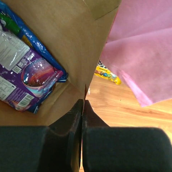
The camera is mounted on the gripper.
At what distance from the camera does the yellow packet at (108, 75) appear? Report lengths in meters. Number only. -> 0.397
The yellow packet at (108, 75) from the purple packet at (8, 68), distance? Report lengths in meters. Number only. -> 0.249
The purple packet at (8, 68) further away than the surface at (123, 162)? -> yes
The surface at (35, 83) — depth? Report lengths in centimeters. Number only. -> 28.0
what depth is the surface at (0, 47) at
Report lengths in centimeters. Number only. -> 25.1
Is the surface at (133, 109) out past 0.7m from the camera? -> no
